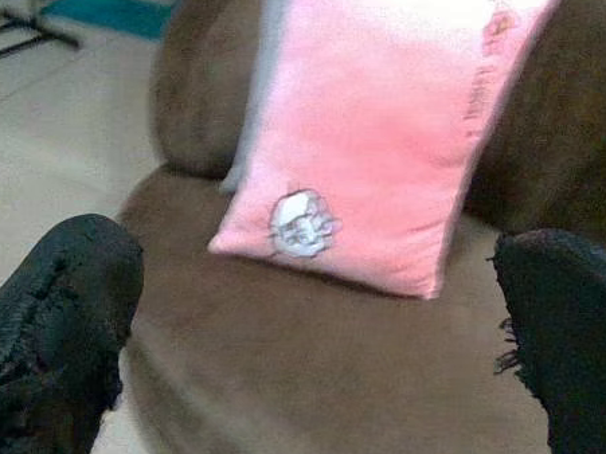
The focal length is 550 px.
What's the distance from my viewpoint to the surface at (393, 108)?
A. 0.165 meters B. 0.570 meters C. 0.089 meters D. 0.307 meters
B. 0.570 meters
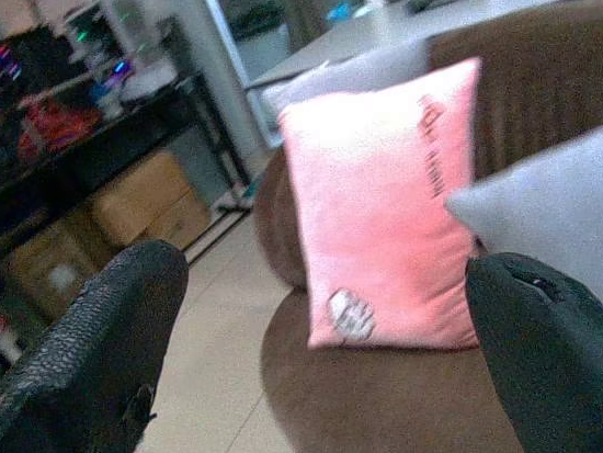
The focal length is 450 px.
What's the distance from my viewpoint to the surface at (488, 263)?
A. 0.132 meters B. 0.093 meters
B. 0.093 meters
